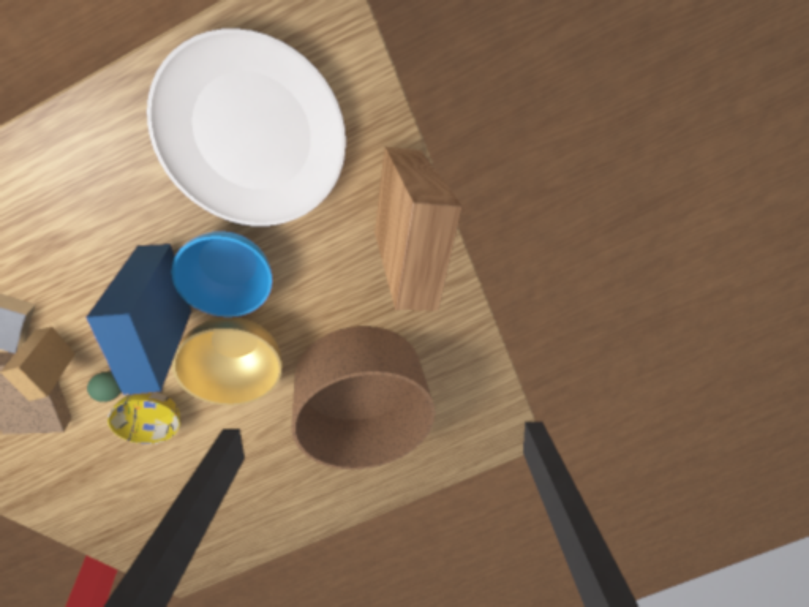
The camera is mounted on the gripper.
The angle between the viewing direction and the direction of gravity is 36°.
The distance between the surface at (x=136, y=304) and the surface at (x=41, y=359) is 208 millimeters.
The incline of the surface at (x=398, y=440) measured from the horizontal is 89°.
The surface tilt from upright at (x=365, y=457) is 1°.
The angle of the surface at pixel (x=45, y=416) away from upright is 90°.
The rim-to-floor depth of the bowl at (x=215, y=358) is 55 millimeters.
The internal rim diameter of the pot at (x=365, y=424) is 181 millimeters.
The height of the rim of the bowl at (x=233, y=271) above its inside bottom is 37 millimeters.
